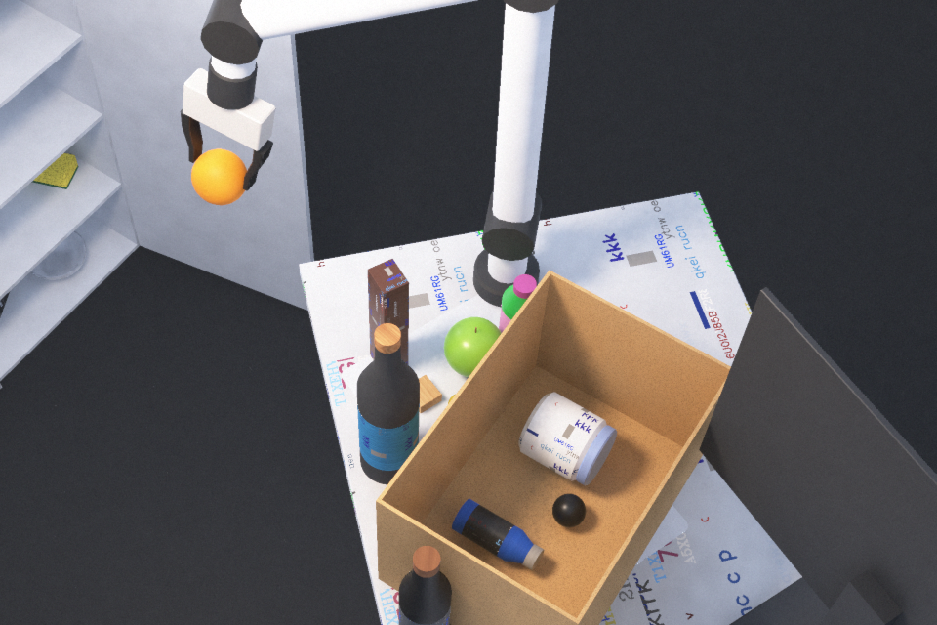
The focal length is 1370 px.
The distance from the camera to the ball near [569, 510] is 1.7 metres.
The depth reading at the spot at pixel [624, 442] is 1.8 metres.
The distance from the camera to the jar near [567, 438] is 1.7 metres.
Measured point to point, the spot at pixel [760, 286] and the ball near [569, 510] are 1.5 metres apart.
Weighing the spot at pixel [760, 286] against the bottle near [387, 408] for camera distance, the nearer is the bottle near [387, 408].
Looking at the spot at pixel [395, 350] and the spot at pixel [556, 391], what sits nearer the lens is the spot at pixel [395, 350].
